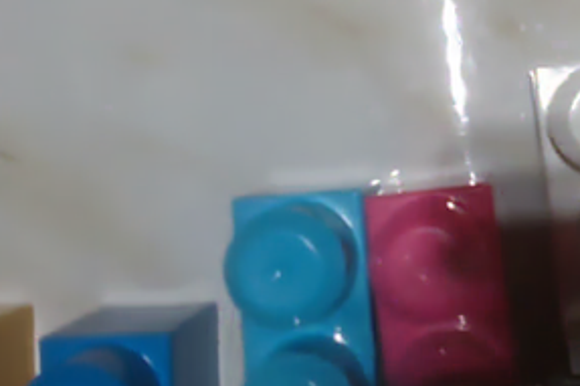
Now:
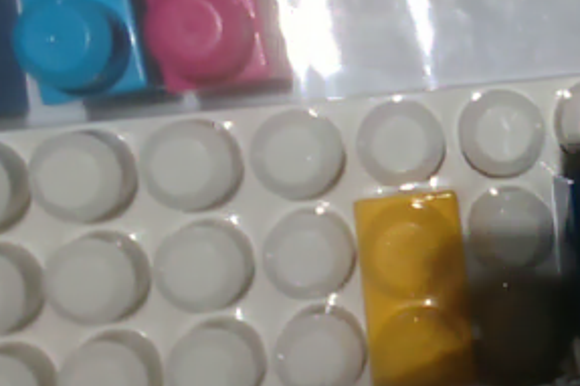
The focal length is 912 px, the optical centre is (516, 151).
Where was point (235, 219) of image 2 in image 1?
out of view
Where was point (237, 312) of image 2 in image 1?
out of view
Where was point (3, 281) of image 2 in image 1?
out of view
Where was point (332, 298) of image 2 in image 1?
out of view
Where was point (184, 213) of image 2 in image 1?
out of view
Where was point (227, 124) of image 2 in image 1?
out of view
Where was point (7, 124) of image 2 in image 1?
out of view
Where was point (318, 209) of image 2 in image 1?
out of view
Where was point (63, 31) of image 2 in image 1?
out of view
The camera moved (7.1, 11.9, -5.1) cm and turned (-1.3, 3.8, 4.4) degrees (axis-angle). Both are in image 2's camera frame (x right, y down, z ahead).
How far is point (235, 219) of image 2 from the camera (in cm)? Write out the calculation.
Same point in image 1: out of view, so can't triangulate
Depth by eye ≈ 28.5 cm
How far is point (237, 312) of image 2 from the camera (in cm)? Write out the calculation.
Same point in image 1: out of view, so can't triangulate
Depth by eye ≈ 28.7 cm
